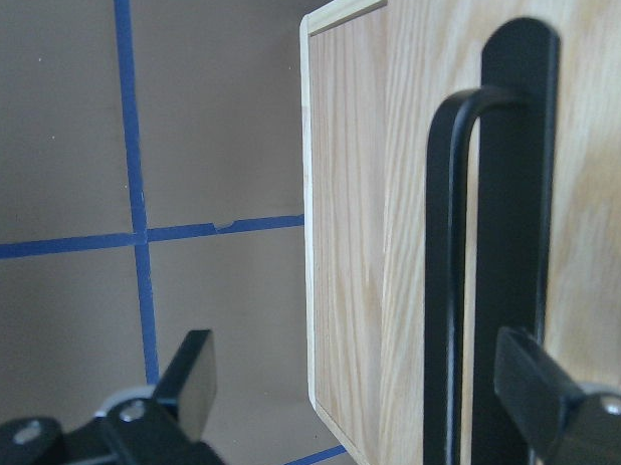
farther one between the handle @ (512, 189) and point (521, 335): handle @ (512, 189)
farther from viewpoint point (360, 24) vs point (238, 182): point (238, 182)
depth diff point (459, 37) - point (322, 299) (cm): -19.3
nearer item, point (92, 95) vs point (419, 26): point (419, 26)
